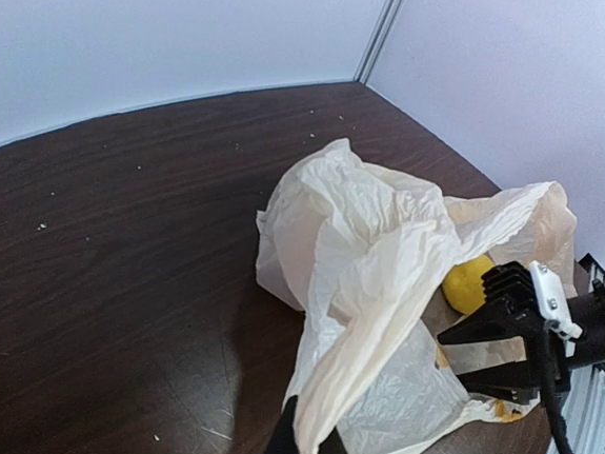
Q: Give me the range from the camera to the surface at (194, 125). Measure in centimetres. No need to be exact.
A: 49
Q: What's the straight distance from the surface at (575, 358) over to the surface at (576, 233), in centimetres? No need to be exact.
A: 59
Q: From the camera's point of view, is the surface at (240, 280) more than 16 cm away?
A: yes
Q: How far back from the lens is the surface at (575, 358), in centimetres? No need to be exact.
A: 19
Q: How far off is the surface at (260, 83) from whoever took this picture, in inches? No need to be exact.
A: 26
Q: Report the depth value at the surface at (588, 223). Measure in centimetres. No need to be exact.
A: 59
